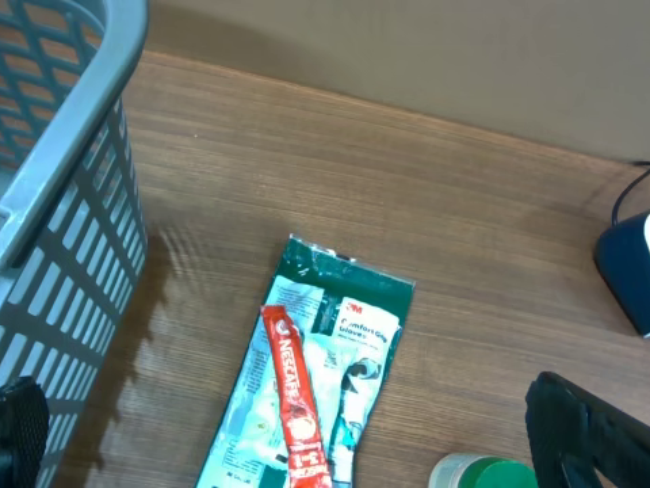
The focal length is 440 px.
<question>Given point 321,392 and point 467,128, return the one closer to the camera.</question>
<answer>point 321,392</answer>
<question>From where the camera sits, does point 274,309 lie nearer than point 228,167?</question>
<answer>Yes</answer>
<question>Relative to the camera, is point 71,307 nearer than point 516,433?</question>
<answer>Yes</answer>
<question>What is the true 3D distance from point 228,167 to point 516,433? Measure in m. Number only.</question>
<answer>0.399</answer>
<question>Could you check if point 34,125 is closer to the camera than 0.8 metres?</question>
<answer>Yes</answer>
